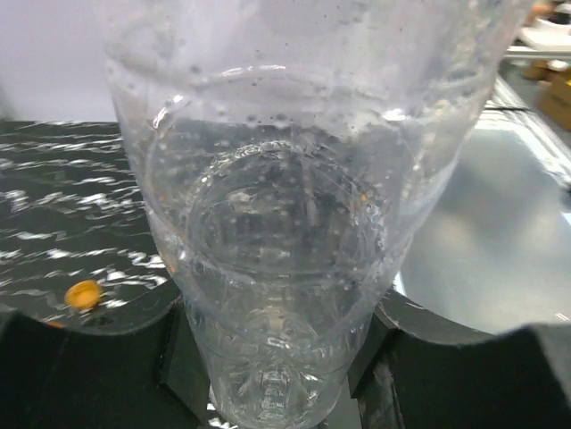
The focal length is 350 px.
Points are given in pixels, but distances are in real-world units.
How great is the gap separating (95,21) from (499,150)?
0.90 meters

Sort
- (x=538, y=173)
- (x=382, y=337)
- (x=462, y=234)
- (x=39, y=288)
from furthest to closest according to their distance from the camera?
1. (x=538, y=173)
2. (x=462, y=234)
3. (x=39, y=288)
4. (x=382, y=337)

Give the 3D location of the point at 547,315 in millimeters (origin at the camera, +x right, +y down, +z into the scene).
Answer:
(372, 139, 491)

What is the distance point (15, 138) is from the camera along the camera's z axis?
29.49 inches

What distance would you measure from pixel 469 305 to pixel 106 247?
559 mm

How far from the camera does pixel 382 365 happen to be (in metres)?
0.08

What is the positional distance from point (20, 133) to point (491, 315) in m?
0.98

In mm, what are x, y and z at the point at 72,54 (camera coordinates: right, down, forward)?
(-464, -354, 745)

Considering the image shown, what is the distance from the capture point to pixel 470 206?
63.8 cm

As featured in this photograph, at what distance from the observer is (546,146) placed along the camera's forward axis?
2.566ft

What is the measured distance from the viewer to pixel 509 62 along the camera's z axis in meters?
1.13

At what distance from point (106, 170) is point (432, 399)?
0.74 metres

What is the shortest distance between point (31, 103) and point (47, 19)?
0.22m

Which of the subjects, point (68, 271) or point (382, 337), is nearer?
point (382, 337)

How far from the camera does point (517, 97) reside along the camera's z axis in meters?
0.95

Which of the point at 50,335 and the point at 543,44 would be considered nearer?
the point at 50,335

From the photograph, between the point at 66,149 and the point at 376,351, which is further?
the point at 66,149

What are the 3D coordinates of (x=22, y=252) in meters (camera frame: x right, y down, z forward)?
(-0.415, 0.054, 0.540)

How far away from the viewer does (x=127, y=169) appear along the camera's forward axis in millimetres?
686

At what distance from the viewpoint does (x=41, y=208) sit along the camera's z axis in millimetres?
605

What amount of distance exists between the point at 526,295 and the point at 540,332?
1.928ft

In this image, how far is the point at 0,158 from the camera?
69.9 cm

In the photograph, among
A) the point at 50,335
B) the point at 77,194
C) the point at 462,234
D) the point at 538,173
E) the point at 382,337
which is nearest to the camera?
the point at 50,335
